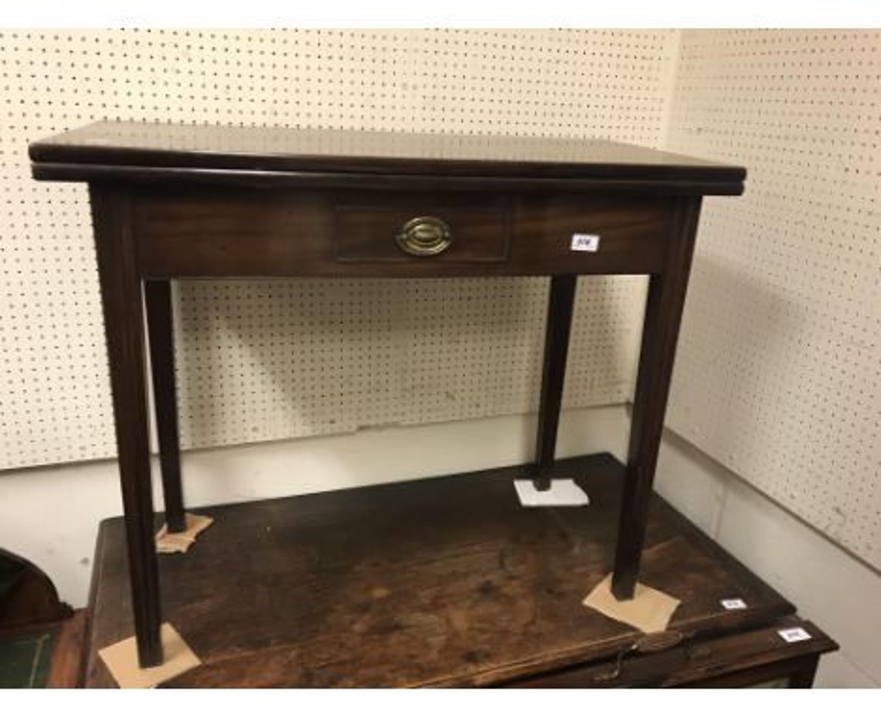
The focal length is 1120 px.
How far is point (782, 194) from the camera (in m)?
1.908
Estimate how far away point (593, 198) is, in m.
1.545
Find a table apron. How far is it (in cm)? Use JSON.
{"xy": [381, 230], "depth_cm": 148.4}
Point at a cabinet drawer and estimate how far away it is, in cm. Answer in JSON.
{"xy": [422, 230], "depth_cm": 149.5}
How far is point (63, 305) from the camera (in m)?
1.868
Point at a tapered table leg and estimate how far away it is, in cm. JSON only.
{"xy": [128, 403], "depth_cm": 149.6}
